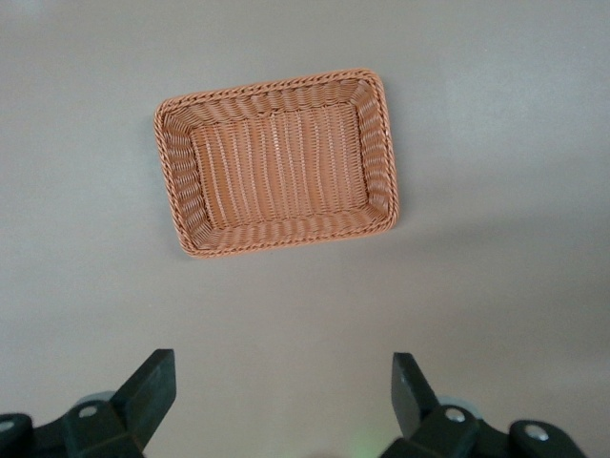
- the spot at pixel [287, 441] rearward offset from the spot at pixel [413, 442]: 61.0cm.
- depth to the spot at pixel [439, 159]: 61.2cm.
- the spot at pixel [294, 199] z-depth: 61.9cm.
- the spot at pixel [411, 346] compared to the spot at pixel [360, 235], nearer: The spot at pixel [360, 235].
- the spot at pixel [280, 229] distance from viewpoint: 60.4cm.
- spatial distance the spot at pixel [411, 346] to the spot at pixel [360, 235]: 24.7cm.
